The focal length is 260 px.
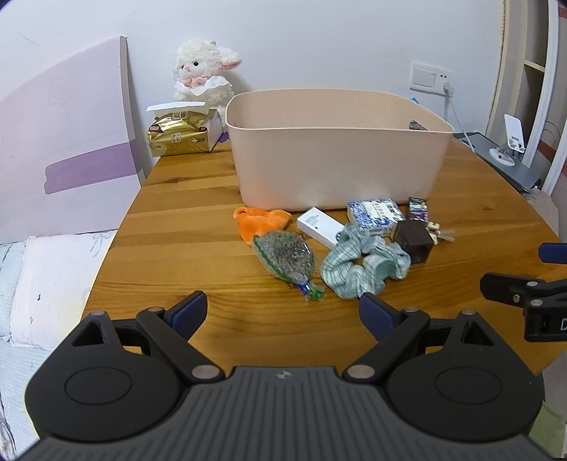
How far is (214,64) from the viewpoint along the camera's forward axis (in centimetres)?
48.9

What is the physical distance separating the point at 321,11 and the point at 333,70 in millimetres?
174

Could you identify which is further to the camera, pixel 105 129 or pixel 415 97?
pixel 415 97

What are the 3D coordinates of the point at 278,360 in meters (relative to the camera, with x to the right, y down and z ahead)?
(-0.006, 0.106, 0.200)

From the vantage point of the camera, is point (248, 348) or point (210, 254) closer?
point (248, 348)

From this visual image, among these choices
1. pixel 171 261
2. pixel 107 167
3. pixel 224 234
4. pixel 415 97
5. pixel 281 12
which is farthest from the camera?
pixel 415 97

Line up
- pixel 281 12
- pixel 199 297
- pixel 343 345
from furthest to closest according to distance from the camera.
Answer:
pixel 281 12, pixel 343 345, pixel 199 297

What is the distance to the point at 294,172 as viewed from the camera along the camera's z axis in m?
0.287

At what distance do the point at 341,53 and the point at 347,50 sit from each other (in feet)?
0.064

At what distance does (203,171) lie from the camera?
1.418ft

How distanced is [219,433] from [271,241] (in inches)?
8.83

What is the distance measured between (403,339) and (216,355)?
175 millimetres

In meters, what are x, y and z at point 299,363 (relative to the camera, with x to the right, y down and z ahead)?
(0.012, 0.108, 0.198)

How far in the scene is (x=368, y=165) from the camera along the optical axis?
286 millimetres

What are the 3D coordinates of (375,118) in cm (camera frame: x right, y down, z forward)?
(16.7, -21.0, 44.2)

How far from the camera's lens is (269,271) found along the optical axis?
9.85 inches

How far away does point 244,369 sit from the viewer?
61 mm

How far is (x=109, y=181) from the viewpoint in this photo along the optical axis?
612mm

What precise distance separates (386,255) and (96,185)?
2.463ft

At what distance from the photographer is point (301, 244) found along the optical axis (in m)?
0.269

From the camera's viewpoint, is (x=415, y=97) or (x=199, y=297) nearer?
(x=199, y=297)

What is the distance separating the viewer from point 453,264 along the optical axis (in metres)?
0.269
